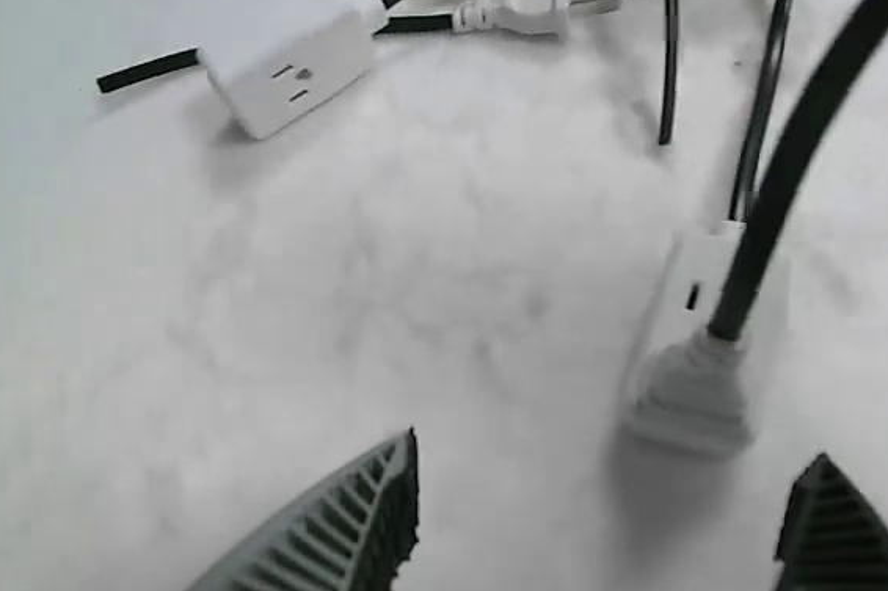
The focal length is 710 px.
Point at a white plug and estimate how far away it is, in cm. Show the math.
Pixel: (697, 387)
Opposite edges: (645, 319), (777, 353)
Size in the image = sqrt((777 - 645)^2 + (353 - 319)^2) = 136 px
Real size ≈ 2.8 cm
Distance = focal length * real size / size in the image = 710 * 2.8 / 136 = 14.6 cm
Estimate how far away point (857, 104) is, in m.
0.17
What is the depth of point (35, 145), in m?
0.21
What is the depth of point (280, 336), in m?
0.18
